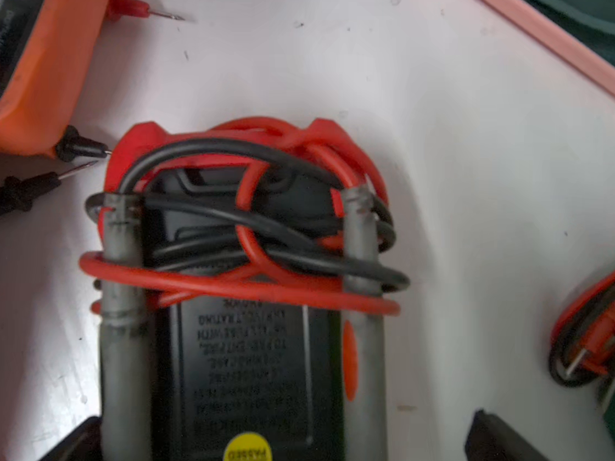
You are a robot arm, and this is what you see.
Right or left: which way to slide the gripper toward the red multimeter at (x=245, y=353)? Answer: left
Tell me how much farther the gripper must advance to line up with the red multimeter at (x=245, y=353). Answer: around 0.3 inches
